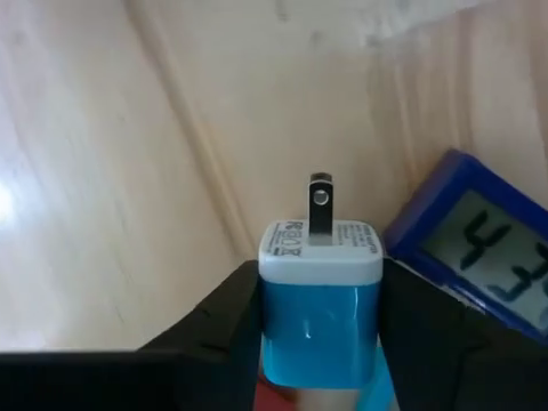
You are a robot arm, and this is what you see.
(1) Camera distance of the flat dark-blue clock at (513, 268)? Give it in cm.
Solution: About 10.0 cm.
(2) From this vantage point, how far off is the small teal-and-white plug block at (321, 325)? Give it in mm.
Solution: About 92 mm.
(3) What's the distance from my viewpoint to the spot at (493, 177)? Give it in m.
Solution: About 0.094 m.
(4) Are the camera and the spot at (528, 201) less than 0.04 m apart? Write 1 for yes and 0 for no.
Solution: 0
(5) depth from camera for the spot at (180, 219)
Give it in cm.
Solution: About 12.7 cm.
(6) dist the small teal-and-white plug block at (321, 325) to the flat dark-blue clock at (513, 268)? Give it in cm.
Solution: About 5.7 cm.
